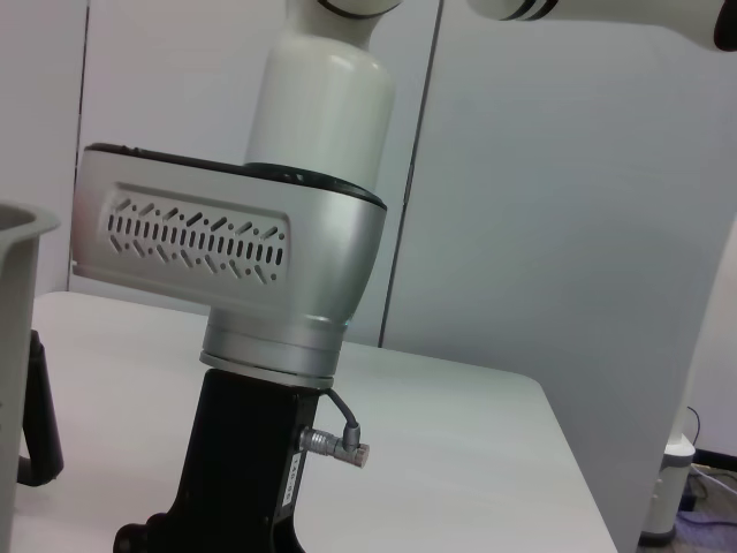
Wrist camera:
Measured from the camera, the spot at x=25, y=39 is 76.1 centimetres away.
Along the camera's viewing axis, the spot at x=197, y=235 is 26.2 centimetres out.
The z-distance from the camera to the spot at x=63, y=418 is 53.0 centimetres.
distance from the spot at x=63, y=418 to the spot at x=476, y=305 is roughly 47.8 centimetres
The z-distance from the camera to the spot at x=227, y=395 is 26.9 centimetres.
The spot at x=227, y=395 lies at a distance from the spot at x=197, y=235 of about 6.2 centimetres.
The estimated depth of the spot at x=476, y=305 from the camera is 83.6 centimetres.
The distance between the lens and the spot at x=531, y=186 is 80.4 centimetres.
